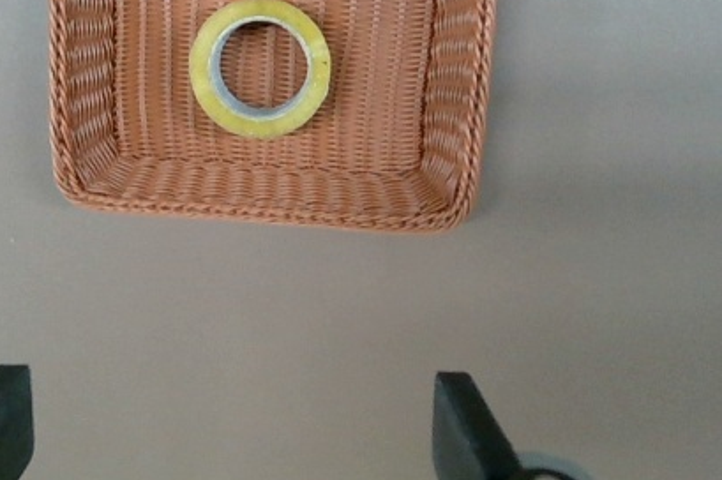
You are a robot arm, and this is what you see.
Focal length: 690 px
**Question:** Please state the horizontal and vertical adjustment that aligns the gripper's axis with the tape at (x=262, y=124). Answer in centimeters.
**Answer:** It's 0.3 cm to the left and 4.9 cm up in the gripper's frame.

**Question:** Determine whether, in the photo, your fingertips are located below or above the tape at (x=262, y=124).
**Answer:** The fingertips appear below the tape at (x=262, y=124) in the photo.

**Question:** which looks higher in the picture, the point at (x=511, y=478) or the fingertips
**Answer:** In the picture, the fingertips appear higher than the point at (x=511, y=478).

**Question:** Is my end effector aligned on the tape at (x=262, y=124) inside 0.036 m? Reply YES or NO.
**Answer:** NO

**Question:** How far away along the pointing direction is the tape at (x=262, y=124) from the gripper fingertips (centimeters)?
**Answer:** Still 40.0 cm.

